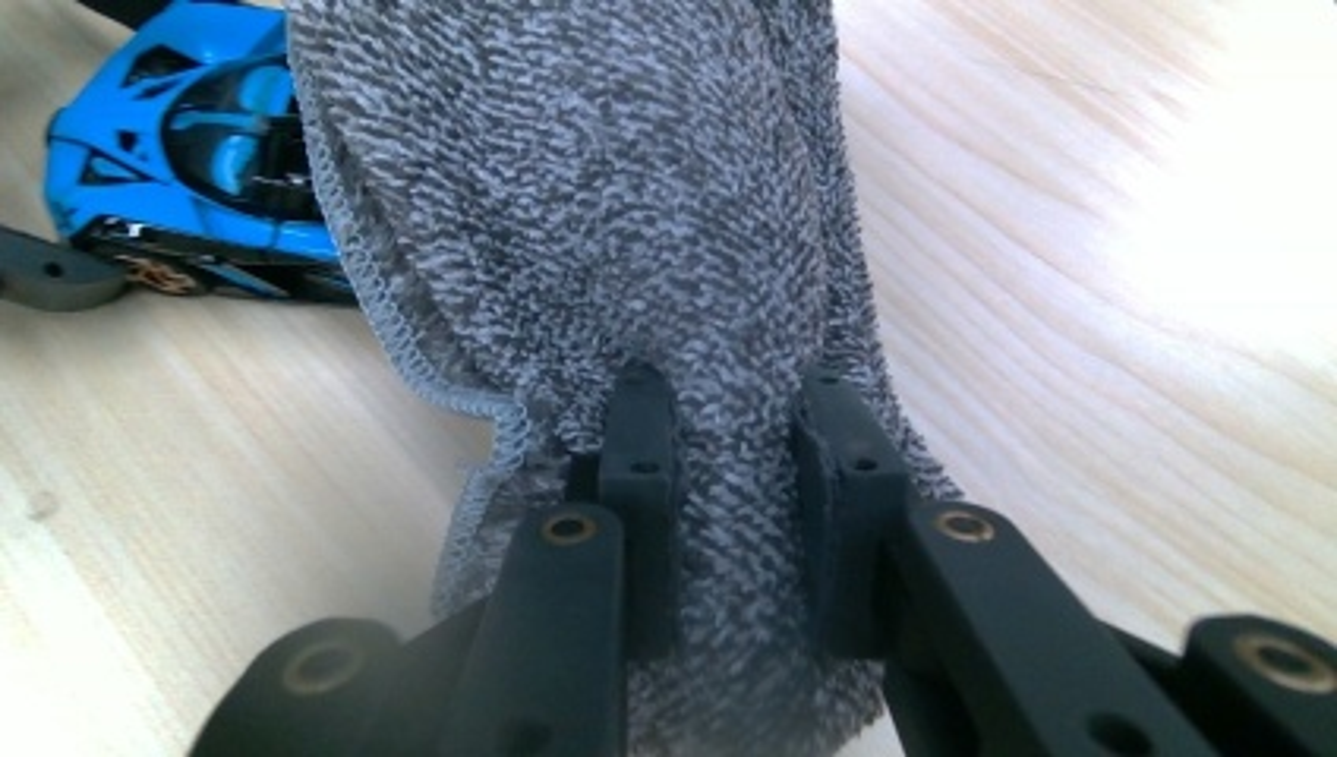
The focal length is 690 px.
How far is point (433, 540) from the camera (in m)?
0.144
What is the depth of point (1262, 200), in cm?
18.1
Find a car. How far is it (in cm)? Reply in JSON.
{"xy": [190, 143], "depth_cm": 14.5}
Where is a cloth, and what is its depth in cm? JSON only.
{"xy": [584, 175], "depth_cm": 9.6}
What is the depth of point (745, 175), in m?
0.096
